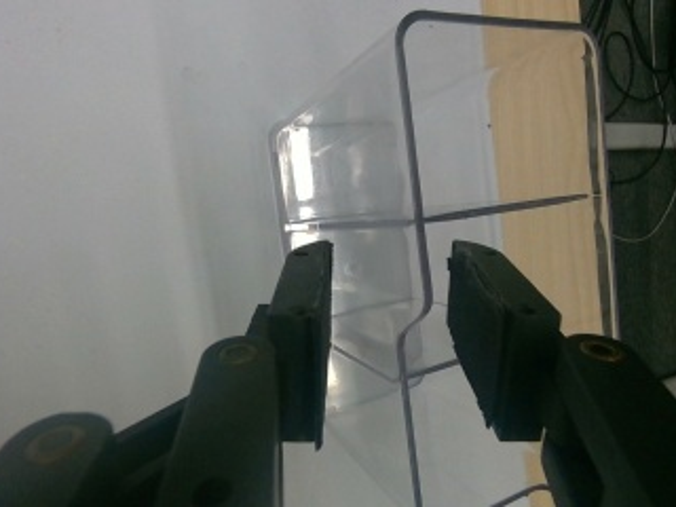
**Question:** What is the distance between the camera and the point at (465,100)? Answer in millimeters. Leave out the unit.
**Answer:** 224

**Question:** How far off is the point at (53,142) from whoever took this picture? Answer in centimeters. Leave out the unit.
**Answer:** 15.7

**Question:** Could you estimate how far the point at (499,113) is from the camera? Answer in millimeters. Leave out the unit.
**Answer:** 259

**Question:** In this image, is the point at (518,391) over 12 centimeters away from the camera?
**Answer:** Nope.

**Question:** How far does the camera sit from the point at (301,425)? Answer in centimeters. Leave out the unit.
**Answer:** 7.7

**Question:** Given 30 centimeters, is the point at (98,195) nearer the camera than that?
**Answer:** Yep.

